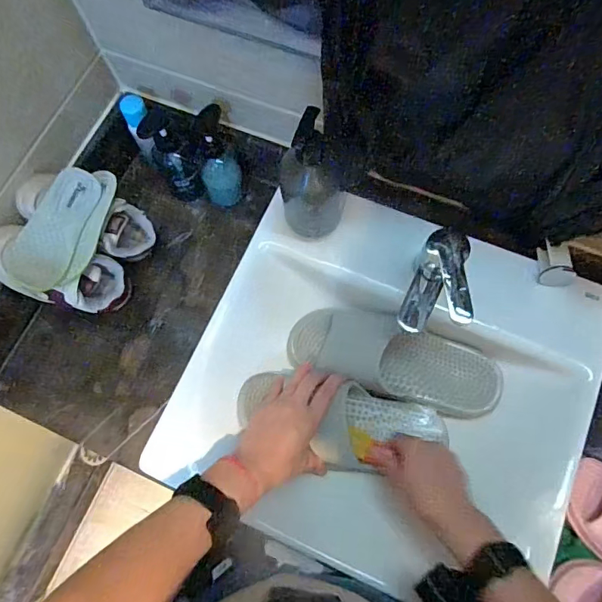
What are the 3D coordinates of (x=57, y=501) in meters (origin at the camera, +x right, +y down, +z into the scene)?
(-0.585, 0.483, 1.125)

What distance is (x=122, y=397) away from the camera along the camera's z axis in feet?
2.239

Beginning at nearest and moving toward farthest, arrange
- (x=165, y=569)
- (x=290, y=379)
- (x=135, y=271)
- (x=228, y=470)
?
1. (x=165, y=569)
2. (x=228, y=470)
3. (x=290, y=379)
4. (x=135, y=271)

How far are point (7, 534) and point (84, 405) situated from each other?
1.987ft

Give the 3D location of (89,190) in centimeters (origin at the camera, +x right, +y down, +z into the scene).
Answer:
(-28.5, -14.8, 63.0)

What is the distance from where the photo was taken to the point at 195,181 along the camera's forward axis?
0.732 meters

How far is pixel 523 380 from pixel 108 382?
56.7cm

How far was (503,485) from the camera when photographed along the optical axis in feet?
1.783

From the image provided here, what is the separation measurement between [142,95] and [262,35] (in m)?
0.280

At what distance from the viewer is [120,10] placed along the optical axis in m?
0.591

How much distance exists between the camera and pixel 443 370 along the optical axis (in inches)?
23.39

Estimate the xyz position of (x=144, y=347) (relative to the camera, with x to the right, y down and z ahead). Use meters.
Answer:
(-0.237, 0.070, 0.708)

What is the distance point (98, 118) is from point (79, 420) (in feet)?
1.450

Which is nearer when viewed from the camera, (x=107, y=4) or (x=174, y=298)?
(x=107, y=4)

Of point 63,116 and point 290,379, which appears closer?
point 290,379

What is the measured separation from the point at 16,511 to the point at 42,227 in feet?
2.479

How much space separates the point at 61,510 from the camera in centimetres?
112.7

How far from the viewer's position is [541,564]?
49.3 centimetres

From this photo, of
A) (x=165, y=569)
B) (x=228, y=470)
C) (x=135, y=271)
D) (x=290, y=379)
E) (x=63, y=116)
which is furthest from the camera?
(x=135, y=271)

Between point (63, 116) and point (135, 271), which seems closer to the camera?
point (63, 116)

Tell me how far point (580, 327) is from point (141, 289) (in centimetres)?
60.9

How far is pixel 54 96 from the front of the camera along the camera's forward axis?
0.616 meters

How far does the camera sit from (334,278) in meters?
0.608
